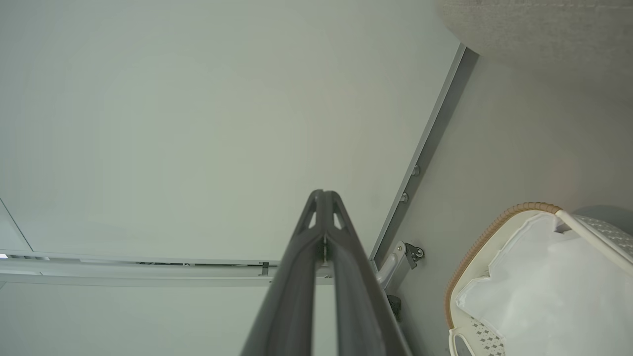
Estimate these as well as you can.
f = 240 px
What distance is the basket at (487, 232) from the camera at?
Approx. 38.7 cm

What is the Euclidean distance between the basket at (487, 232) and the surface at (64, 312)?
Approx. 98.6 cm

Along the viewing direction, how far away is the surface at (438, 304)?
Approx. 68.3 cm

